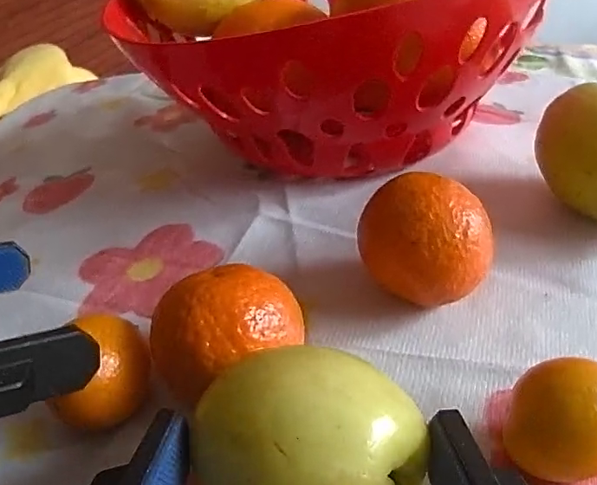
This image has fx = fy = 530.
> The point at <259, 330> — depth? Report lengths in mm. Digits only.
141
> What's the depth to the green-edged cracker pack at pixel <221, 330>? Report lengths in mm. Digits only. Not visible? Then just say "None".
None
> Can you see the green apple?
Yes
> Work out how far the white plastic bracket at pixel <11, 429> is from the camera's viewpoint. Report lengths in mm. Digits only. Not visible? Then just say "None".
None
